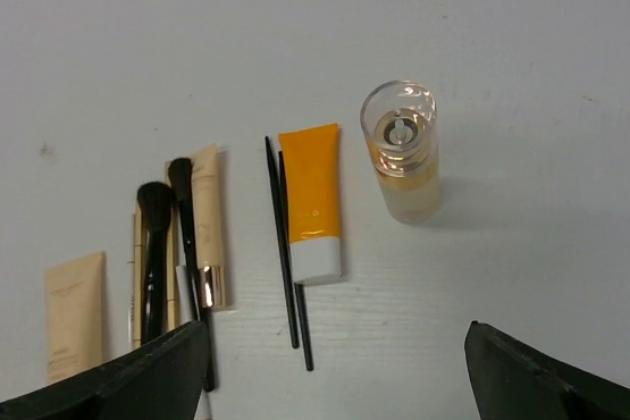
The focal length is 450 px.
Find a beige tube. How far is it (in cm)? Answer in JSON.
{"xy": [74, 283], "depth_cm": 34.5}
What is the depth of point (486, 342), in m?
0.13
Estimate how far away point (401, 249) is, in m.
0.30
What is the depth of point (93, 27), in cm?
40.3
